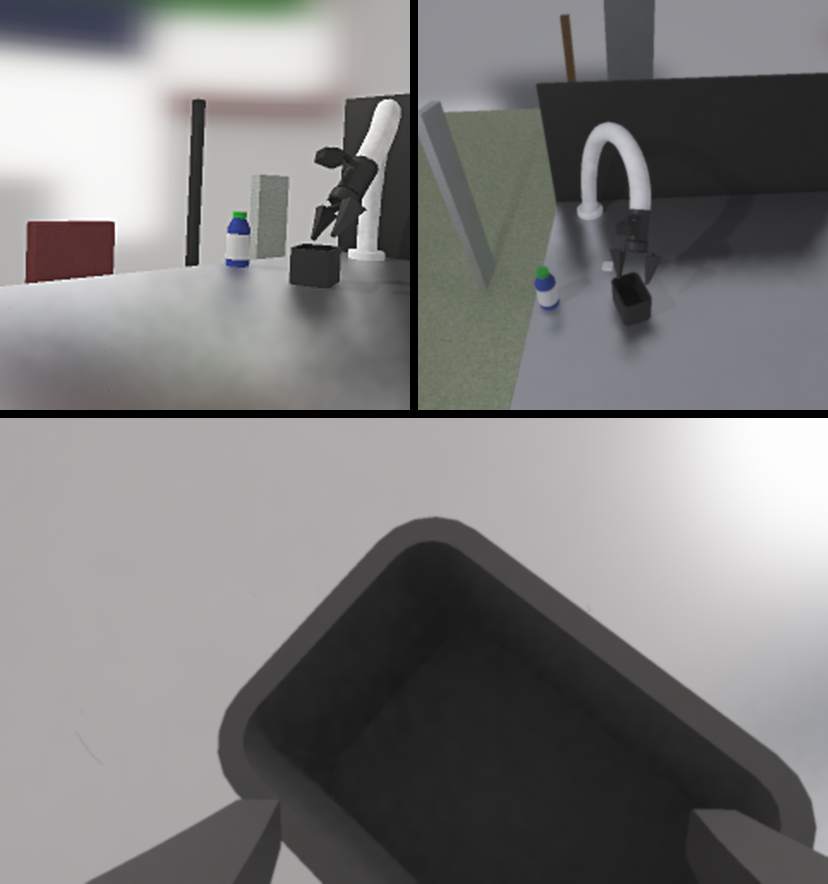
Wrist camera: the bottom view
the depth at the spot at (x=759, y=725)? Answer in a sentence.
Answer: The camera sees the spot at (x=759, y=725) at a depth of 205 millimeters.
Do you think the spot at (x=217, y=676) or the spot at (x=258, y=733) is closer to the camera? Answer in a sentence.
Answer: Between the spot at (x=258, y=733) and the spot at (x=217, y=676), the nearer to the camera turns out to be the spot at (x=258, y=733).
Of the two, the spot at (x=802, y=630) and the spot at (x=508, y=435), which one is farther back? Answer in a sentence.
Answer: Comparing the spot at (x=508, y=435) and the spot at (x=802, y=630), the more distant object is the spot at (x=508, y=435).
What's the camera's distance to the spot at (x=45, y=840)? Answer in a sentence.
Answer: The spot at (x=45, y=840) sits 235 millimeters from the camera.
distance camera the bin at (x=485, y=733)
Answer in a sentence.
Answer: The bin at (x=485, y=733) lies at roughly 215 millimeters from the camera.
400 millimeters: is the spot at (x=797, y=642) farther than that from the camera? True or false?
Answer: false
